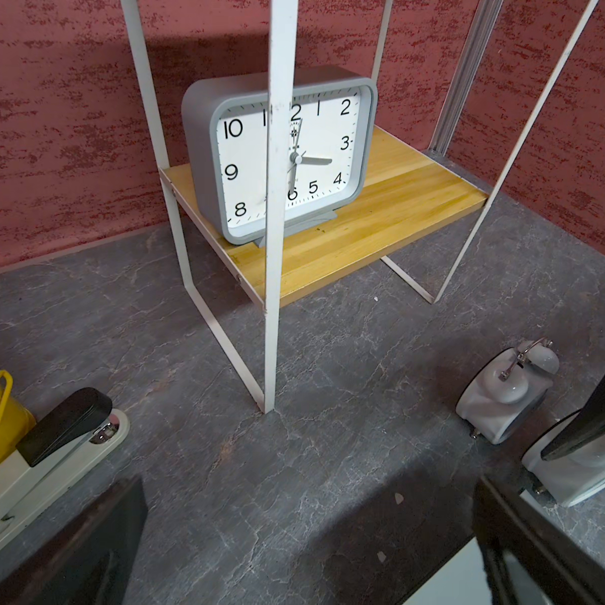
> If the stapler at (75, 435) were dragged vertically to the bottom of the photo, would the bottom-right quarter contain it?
no
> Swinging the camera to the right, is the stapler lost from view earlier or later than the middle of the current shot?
earlier
